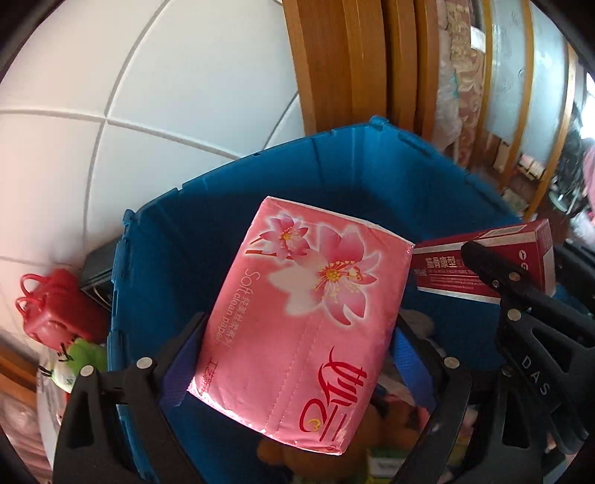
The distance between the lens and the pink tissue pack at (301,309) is 8.7 centimeters.
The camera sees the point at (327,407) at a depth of 7.3 centimeters.
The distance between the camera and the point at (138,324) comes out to 16.0 centimeters.
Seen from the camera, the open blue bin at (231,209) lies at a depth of 29.6 centimeters.
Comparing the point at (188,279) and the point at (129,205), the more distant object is the point at (129,205).
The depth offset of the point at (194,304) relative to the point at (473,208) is 10.4 centimeters.
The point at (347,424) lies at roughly 7.0 centimeters from the camera.
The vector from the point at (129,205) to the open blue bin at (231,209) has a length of 33.7 centimeters.
